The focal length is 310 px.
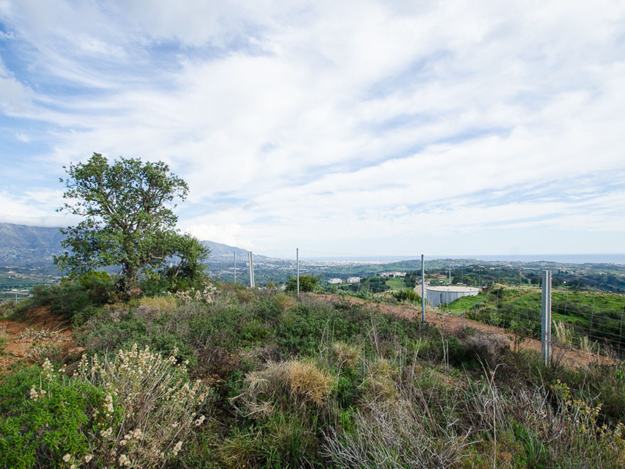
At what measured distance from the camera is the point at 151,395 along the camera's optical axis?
2669 mm

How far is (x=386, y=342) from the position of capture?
5614mm

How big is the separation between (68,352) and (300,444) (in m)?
5.38

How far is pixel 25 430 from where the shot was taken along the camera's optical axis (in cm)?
199

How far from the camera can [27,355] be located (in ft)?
18.7

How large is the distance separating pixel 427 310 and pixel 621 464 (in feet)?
24.5

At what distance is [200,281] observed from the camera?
453 inches

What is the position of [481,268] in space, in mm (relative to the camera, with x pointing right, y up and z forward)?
(4530, -923, 8315)

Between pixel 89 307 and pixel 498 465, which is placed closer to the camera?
pixel 498 465

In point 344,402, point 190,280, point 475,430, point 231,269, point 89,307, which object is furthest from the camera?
point 231,269

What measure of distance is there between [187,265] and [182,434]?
9.55m

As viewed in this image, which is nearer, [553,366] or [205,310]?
[553,366]

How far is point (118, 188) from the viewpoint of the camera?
10245 millimetres

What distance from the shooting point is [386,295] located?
11772mm

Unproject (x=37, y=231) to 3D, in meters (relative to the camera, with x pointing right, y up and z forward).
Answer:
(-49.77, 0.37, 54.94)

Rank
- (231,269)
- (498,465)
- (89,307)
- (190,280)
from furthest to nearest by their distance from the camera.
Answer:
(231,269)
(190,280)
(89,307)
(498,465)

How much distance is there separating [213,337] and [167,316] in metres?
2.11

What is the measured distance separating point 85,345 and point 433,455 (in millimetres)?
6380

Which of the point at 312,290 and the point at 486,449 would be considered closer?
the point at 486,449

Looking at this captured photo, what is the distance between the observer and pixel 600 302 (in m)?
6.58

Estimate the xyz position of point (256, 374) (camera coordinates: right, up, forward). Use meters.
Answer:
(-0.70, -1.74, 3.80)

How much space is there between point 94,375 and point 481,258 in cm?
1573

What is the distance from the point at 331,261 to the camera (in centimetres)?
1400
